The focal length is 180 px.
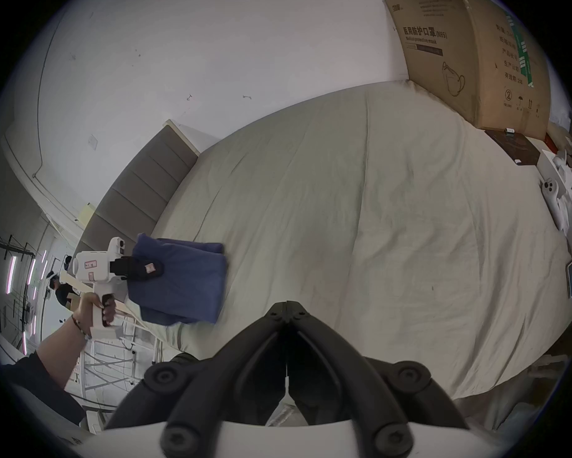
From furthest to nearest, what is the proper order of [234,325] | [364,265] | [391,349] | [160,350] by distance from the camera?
[160,350], [234,325], [364,265], [391,349]

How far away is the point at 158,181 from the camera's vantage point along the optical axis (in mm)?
868

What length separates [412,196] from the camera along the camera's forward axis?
269mm

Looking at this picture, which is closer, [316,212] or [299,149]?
[316,212]

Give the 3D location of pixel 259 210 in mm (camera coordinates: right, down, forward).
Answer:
(-65, -46, 433)

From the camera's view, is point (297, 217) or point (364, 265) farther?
point (297, 217)

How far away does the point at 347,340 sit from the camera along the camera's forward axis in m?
0.205

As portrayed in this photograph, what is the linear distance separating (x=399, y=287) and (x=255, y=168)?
1.734 ft

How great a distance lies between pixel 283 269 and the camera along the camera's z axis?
1.025ft

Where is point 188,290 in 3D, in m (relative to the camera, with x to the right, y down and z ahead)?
(-0.206, 0.130, 0.322)

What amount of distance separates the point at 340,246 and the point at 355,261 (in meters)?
0.039

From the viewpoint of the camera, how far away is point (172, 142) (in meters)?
0.967

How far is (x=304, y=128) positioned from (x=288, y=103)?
17.38 inches

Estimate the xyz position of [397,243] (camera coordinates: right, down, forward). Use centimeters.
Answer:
(17.7, 2.2, 24.4)

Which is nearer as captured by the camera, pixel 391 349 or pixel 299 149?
pixel 391 349

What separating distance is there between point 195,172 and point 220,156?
21.9 centimetres

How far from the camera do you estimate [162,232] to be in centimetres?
70.2

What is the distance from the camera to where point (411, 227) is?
0.244 m

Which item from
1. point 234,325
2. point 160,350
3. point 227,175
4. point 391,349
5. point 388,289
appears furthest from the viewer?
point 227,175

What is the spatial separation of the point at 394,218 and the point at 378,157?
17.4 centimetres

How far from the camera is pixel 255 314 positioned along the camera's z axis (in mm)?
288

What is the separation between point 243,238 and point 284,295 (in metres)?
0.179

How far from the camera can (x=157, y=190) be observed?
86.3cm
